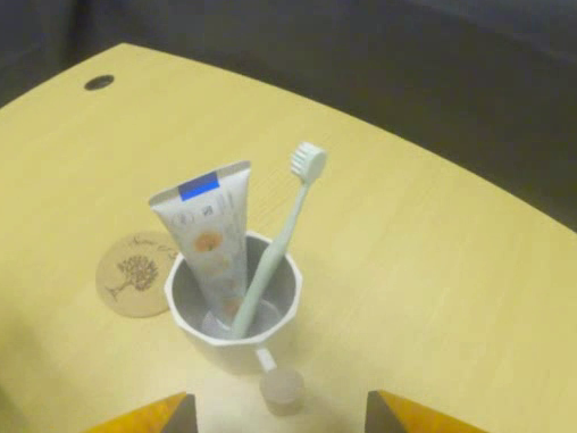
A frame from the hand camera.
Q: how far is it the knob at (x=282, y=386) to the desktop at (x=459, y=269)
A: 9.4 inches
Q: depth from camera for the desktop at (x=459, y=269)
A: 12.7 inches
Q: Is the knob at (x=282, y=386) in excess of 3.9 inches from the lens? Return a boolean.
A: true
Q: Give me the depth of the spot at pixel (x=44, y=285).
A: 11.4 inches
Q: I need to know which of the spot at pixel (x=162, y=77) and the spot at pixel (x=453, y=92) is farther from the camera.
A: the spot at pixel (x=162, y=77)
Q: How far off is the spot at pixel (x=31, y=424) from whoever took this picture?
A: 7.7 inches
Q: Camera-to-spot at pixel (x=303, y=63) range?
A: 22.5 inches
